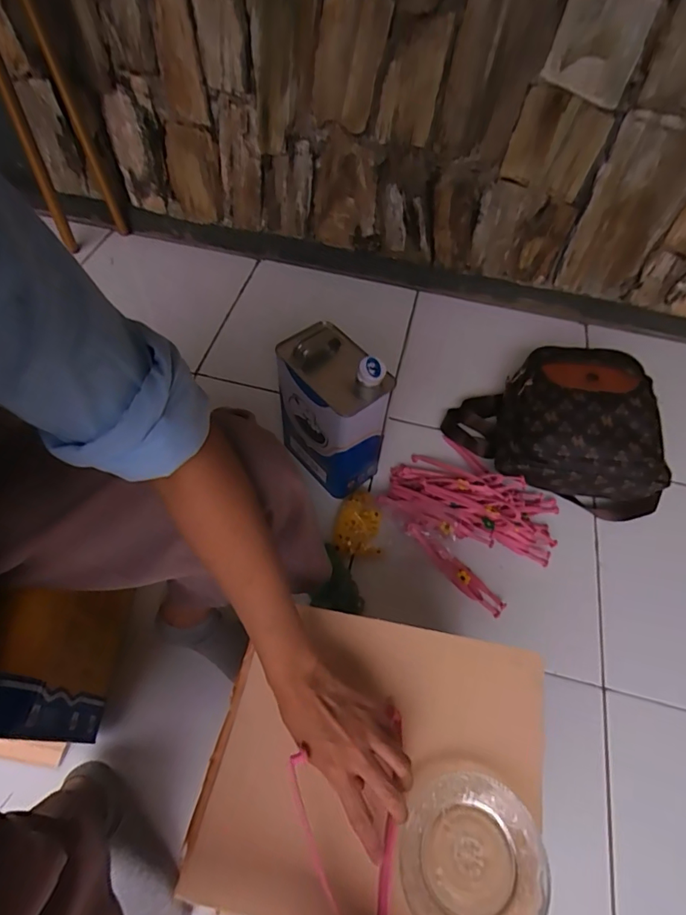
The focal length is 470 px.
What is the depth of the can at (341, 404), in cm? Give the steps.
Endpoints: (335, 326), (336, 499)
Physical span ~ 27.4 cm
Span in the image = sqrt((336 - 335)**2 + (499 - 326)**2) = 173 px
Distance from the camera = focal length * physical span / span in the image = 470 * 27.4 / 173 = 74.4 cm
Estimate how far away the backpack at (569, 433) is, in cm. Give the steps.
Endpoints: (439, 427), (662, 427)
Physical span ~ 39.7 cm
Span in the image = 662 - 439 = 223 px
Distance from the camera = focal length * physical span / span in the image = 470 * 39.7 / 223 = 83.7 cm
